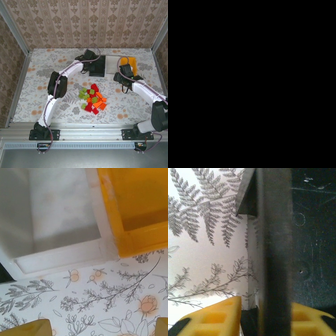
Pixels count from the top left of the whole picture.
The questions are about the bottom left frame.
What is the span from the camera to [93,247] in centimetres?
17.8

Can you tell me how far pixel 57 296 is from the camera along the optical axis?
218 millimetres

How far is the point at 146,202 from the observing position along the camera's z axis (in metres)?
0.211

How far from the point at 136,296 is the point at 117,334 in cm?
4.7

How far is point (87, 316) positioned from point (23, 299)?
3.47 inches

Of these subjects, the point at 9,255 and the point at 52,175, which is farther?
the point at 52,175

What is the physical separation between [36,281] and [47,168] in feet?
0.548

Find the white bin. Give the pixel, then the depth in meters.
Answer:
(60, 258), 0.187 meters

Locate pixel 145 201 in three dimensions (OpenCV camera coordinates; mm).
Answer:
(76, -62, 212)

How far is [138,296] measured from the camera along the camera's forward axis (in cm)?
18.9

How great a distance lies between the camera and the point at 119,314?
0.190 metres

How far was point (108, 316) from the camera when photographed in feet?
0.636

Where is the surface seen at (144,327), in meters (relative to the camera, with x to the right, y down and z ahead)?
(0.065, 0.082, 0.179)

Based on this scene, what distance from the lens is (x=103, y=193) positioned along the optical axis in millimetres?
164

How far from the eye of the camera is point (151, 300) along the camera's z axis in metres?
0.184

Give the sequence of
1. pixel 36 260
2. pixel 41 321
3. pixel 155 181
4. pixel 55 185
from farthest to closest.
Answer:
pixel 55 185 → pixel 155 181 → pixel 36 260 → pixel 41 321

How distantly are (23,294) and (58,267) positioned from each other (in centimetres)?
7.3

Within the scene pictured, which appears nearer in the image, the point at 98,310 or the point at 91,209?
the point at 98,310
